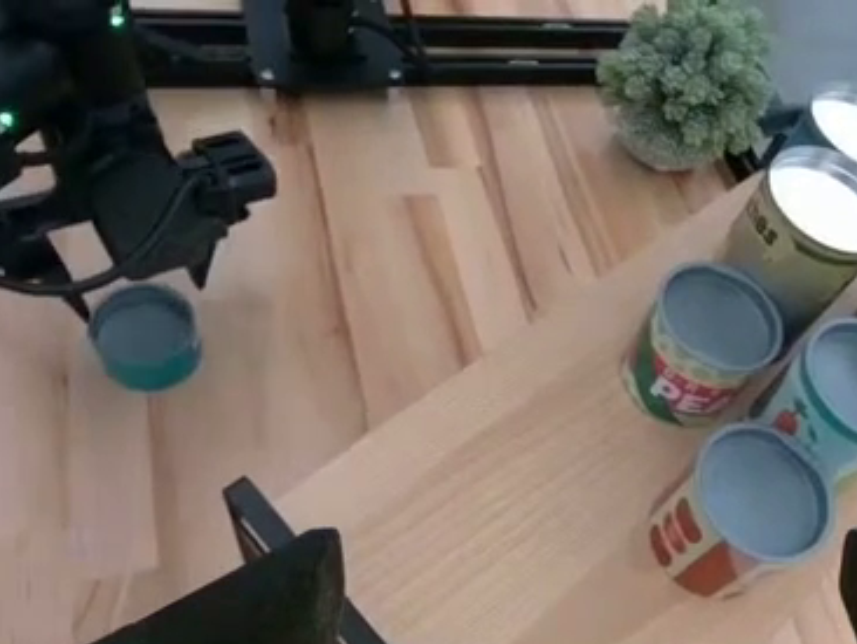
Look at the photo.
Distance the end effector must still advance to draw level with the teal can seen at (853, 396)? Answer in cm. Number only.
21.9
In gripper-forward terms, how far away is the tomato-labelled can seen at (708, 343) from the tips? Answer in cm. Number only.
25.8
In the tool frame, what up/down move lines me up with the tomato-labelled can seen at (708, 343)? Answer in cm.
down: 3.4
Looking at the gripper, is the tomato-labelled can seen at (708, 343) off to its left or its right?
right
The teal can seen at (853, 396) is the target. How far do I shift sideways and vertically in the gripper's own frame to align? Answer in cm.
right: 13.0 / down: 4.8
